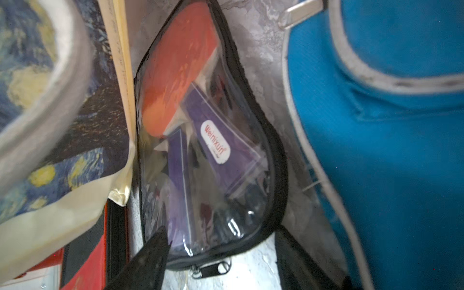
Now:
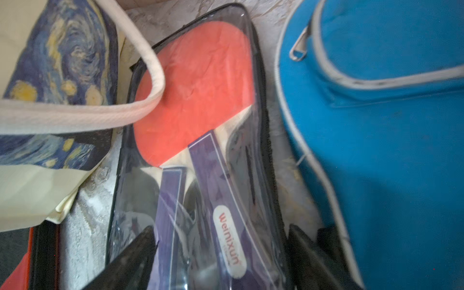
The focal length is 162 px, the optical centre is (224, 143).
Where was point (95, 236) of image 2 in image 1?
hidden
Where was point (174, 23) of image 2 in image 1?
out of view
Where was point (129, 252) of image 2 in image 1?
on the gripper
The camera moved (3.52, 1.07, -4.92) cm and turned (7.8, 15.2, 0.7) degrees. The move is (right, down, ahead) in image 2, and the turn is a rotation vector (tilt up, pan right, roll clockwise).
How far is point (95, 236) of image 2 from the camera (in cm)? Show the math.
Same point in image 1: hidden, so can't triangulate
Depth by eye ≈ 20.0 cm
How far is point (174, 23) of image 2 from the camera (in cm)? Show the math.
Same point in image 1: out of view, so can't triangulate
Depth by eye ≈ 26.8 cm
